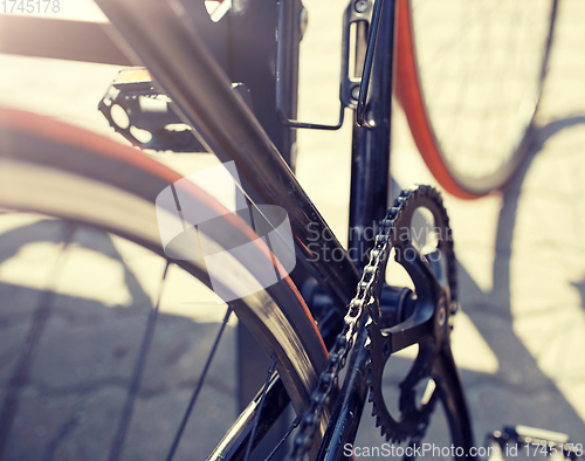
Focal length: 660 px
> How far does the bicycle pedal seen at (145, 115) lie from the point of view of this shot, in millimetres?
roughly 518 millimetres
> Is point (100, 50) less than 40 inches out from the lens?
yes
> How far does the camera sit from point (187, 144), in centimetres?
roughly 53.3 centimetres
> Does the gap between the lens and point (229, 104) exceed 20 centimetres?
yes
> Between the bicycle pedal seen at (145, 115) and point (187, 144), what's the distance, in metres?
roughly 0.040 metres
